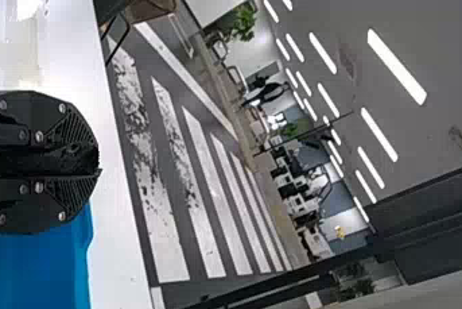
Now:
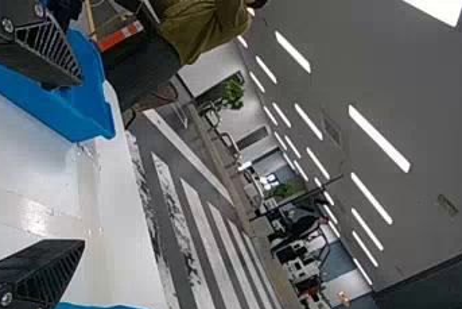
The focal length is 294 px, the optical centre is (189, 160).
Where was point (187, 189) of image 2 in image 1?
[189, 119]
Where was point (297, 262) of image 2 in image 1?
[297, 198]
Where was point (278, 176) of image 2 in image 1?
[286, 115]
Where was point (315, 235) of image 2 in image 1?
[319, 174]
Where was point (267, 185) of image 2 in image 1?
[274, 125]
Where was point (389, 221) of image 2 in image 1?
[395, 159]
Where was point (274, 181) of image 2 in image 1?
[282, 120]
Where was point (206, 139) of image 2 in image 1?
[213, 72]
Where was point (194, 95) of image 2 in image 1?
[202, 24]
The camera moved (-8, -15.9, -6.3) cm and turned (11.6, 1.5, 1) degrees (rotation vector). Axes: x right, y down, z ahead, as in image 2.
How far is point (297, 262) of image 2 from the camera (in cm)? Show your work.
Same point in image 1: (297, 198)
Lens distortion: small
With the camera's turn undone = (297, 198) rotated by (-11.6, -1.5, -1) degrees = (294, 258)
Shift in y = 258 - 262 = -4 px, too small to triangulate
Depth ~ 884.2 cm
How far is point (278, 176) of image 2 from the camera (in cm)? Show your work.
Same point in image 1: (286, 115)
Lens distortion: small
With the camera's turn undone = (286, 115) rotated by (-11.6, -1.5, -1) degrees = (276, 173)
Shift in y = 173 - 176 = -3 px, too small to triangulate
Depth ~ 750.3 cm
